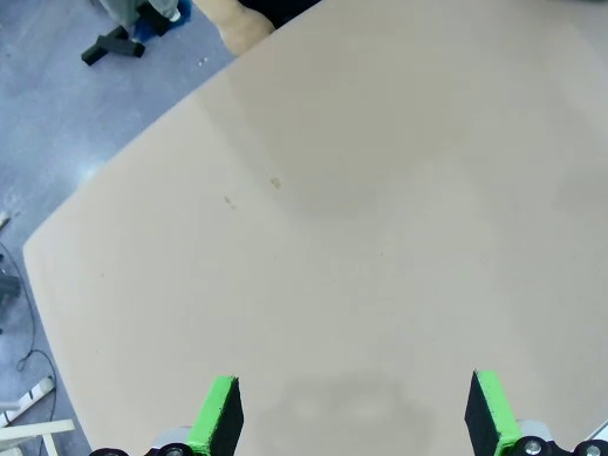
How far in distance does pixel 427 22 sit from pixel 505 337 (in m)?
0.363

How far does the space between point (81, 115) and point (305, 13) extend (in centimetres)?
171.4

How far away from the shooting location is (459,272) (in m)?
0.375

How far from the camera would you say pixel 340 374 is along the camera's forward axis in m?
0.379

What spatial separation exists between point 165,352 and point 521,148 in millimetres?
433

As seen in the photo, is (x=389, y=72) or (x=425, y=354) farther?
(x=389, y=72)

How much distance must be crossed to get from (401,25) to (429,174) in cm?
20.0

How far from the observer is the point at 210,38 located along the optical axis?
5.626 feet

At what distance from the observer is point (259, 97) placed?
0.488 metres

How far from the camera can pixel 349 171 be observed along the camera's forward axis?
0.431 m

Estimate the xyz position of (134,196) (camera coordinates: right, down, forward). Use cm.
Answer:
(-21.1, -4.1, 49.9)

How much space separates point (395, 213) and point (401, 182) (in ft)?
0.110

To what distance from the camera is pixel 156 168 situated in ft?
1.645

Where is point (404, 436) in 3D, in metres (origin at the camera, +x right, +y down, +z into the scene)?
(0.094, 0.188, 0.346)

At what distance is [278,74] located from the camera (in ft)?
1.610

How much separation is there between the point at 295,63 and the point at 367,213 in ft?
0.692

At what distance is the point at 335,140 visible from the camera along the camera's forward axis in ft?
1.462

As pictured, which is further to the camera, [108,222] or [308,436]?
[108,222]

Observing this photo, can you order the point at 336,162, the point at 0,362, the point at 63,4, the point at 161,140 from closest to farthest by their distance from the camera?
the point at 336,162, the point at 161,140, the point at 0,362, the point at 63,4

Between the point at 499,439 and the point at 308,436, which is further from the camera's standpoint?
the point at 308,436

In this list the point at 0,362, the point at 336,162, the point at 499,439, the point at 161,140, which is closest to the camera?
the point at 499,439

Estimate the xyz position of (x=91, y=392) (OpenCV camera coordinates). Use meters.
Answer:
(-0.257, 0.199, 0.444)

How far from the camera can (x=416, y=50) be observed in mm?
450
